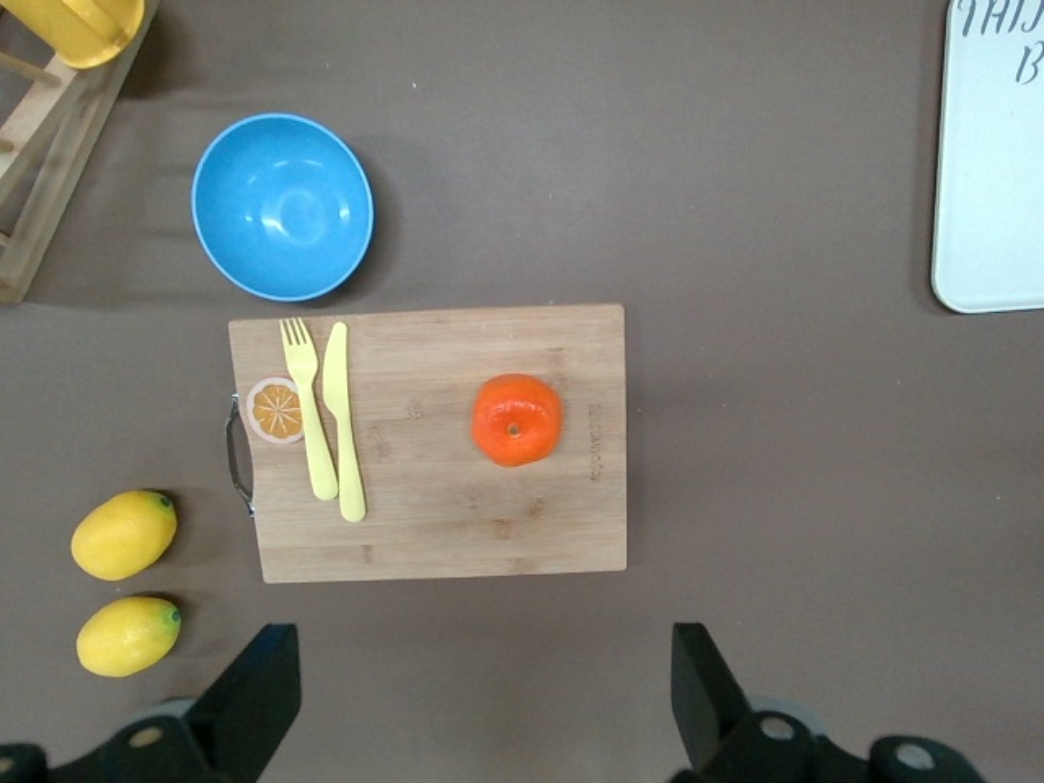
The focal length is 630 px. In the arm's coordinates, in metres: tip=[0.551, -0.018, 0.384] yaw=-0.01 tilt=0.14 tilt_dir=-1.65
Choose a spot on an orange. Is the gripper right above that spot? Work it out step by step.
Orange: pixel (516, 415)
Going straight down, the gripper lands at: (518, 375)
Offset right in the image ~ -0.002 m
Offset up in the image ~ -0.023 m
Image right, in the arm's axes = (cos(yaw), sin(yaw)) = (cos(-0.01), sin(-0.01)) = (1.000, -0.010)
Image up, in the arm's axes = (-sin(yaw), cos(yaw)) = (0.010, 1.000)
Move = offset right * image right + offset up * image up = -0.002 * (1.000, -0.010) + (-0.023) * (0.010, 1.000) = (-0.002, -0.023) m
New position = tip + move = (0.551, -0.018) + (-0.002, -0.023) = (0.549, -0.041) m
Distance to move = sqrt((-0.002)**2 + (-0.023)**2) = 0.023 m
Lined up (within 0.02 m)? 0.023 >= 0.02, so no
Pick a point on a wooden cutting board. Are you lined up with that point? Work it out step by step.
Wooden cutting board: pixel (451, 514)
Going straight down, the gripper lands at: (518, 375)
Offset right in the image ~ -0.063 m
Offset up in the image ~ -0.127 m
Image right, in the arm's axes = (cos(yaw), sin(yaw)) = (cos(-0.01), sin(-0.01)) = (1.000, -0.010)
Image up, in the arm's axes = (-sin(yaw), cos(yaw)) = (0.010, 1.000)
Move = offset right * image right + offset up * image up = -0.063 * (1.000, -0.010) + (-0.127) * (0.010, 1.000) = (-0.064, -0.126) m
New position = tip + move = (0.551, -0.018) + (-0.064, -0.126) = (0.487, -0.144) m
Distance to move = sqrt((-0.064)**2 + (-0.126)**2) = 0.141 m
Lined up (within 0.02 m)? 0.141 >= 0.02, so no
